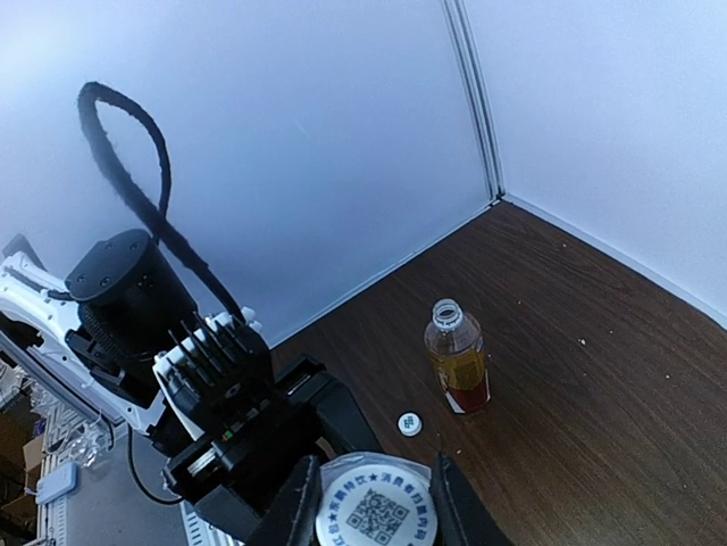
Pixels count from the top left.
In mm, what are the coordinates of the bottle in a camera-aligned frame (x right, y down, z forward) whose origin is the gripper's fingertip point? (86, 13, 304)
